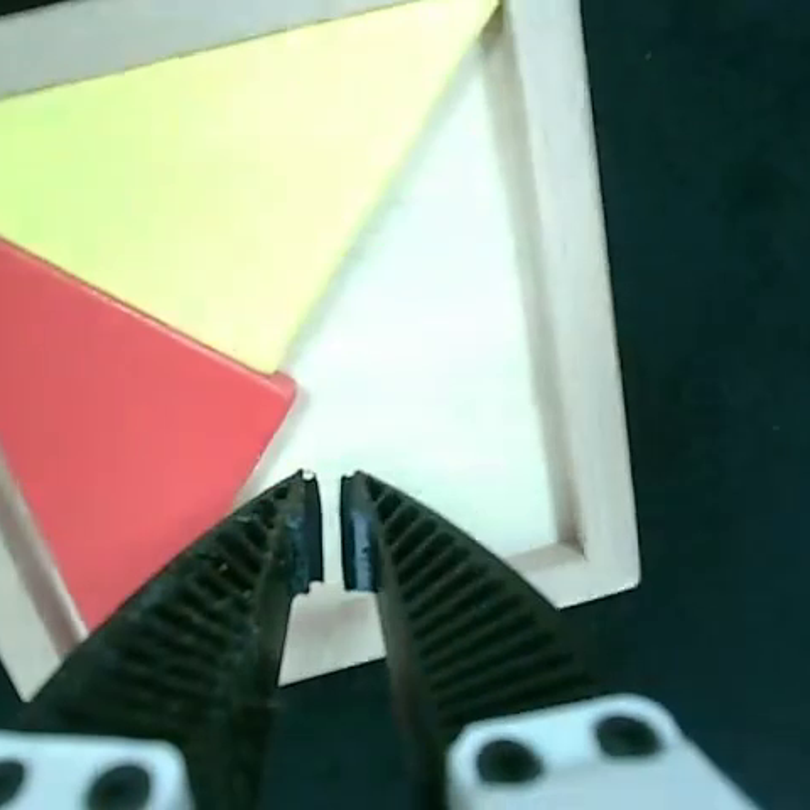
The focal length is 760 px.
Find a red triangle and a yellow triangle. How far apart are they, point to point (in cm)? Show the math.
Red triangle: at (91, 441), depth ≈ 13.3 cm
Yellow triangle: at (193, 184), depth ≈ 12.0 cm
Gap in the image plane ≈ 4.6 cm
Depth gap = 13.3 - 12.0 = 1.3 cm
Distance = √(gap in the image plane² + depth gap²) = √(4.6² + 1.3²) = 4.8 cm
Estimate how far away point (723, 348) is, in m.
0.154
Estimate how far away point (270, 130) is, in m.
0.119
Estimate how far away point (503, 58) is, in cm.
12.3
